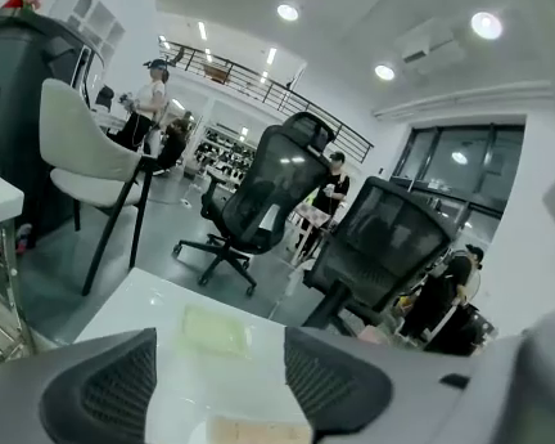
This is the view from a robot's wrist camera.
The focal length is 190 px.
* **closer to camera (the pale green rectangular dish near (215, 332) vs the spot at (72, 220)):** the pale green rectangular dish near (215, 332)
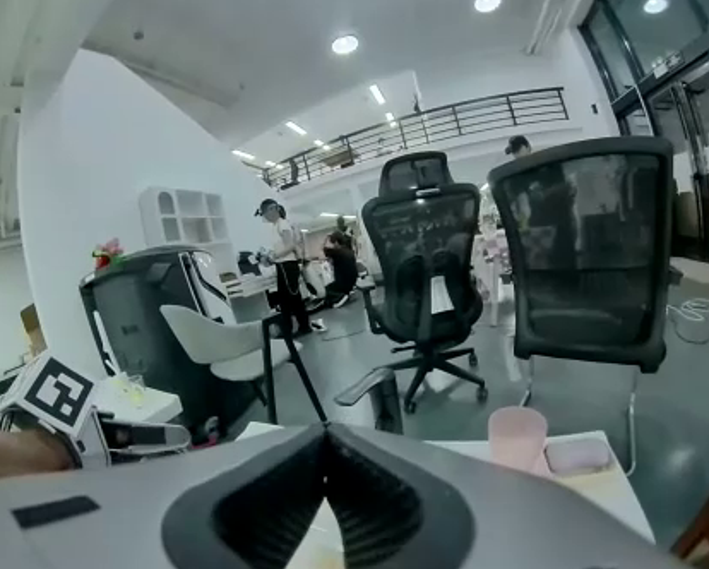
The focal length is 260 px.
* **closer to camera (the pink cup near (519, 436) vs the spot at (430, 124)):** the pink cup near (519, 436)
